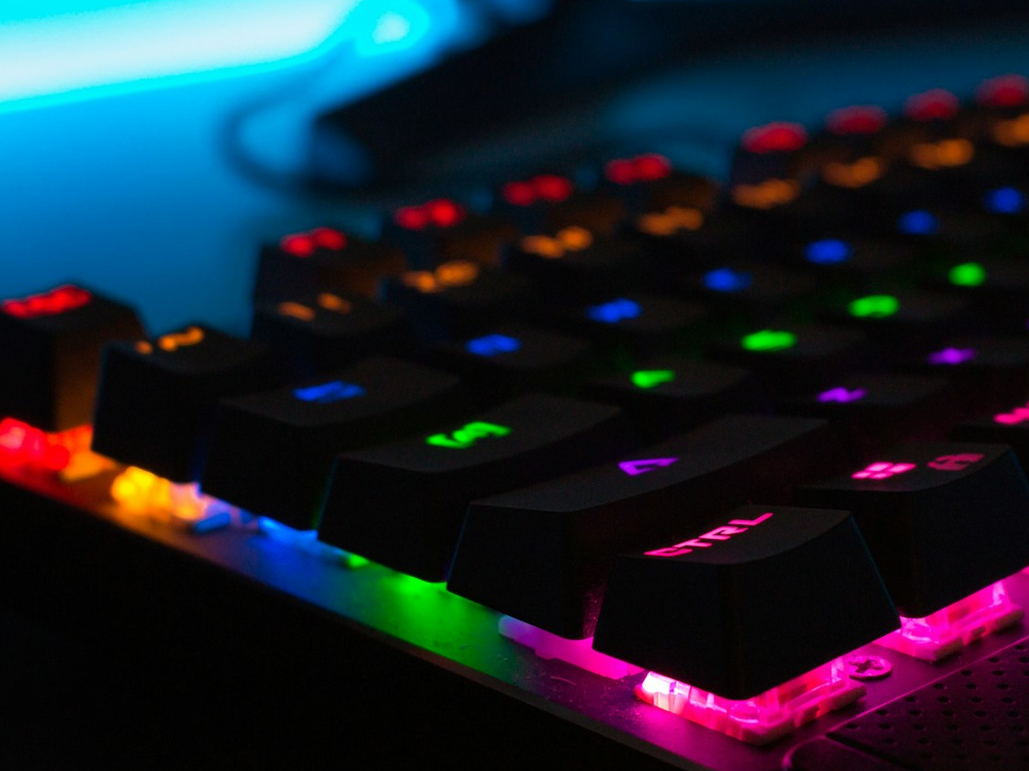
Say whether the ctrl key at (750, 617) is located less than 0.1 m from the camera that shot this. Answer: Nope
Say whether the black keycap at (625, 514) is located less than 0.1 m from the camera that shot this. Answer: Nope
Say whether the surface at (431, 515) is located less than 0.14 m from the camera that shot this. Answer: Nope
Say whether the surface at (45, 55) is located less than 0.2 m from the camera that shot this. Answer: Nope
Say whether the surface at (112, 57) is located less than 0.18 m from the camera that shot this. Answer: Nope
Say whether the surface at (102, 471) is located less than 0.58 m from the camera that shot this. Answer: Yep
